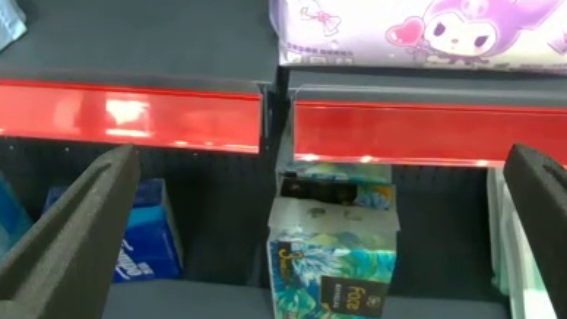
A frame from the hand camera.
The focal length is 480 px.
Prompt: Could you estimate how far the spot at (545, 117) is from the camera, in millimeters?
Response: 300

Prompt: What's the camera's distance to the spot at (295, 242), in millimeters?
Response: 489

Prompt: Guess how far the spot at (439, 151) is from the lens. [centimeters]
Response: 31.4

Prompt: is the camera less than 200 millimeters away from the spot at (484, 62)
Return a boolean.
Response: false

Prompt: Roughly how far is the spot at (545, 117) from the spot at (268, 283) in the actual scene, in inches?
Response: 18.4

